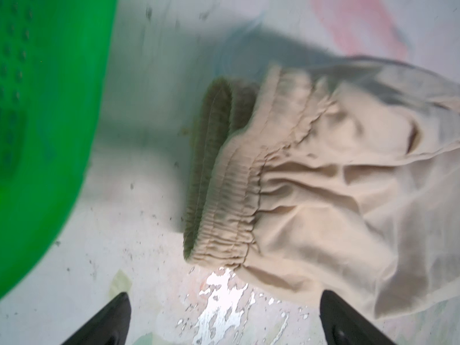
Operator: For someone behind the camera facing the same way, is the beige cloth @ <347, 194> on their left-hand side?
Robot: no
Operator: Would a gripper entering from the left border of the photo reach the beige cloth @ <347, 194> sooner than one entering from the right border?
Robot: no
